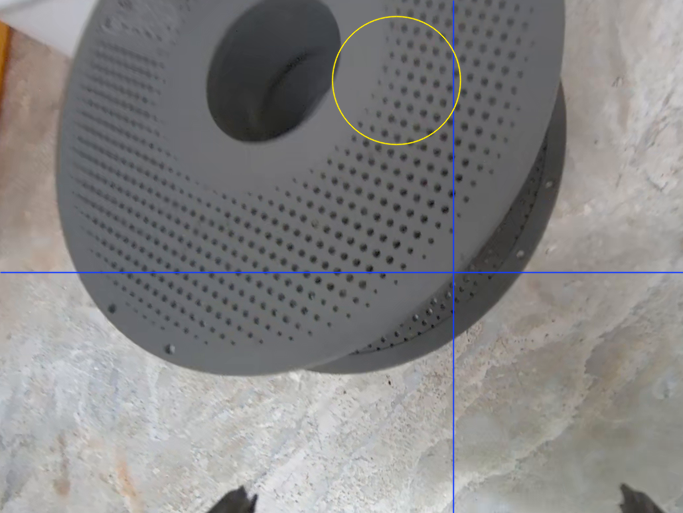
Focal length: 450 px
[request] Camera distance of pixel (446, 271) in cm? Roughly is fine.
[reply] About 12 centimetres.
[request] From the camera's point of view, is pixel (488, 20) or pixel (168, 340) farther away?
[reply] Pixel (168, 340).
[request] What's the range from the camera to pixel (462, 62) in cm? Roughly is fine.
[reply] About 13 centimetres.
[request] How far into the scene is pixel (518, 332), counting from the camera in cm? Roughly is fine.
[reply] About 17 centimetres.
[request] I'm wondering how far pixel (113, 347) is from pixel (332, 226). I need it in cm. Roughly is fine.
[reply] About 18 centimetres.
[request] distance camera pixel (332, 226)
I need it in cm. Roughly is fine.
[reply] About 14 centimetres.
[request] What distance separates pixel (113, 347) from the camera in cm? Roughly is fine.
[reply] About 27 centimetres.
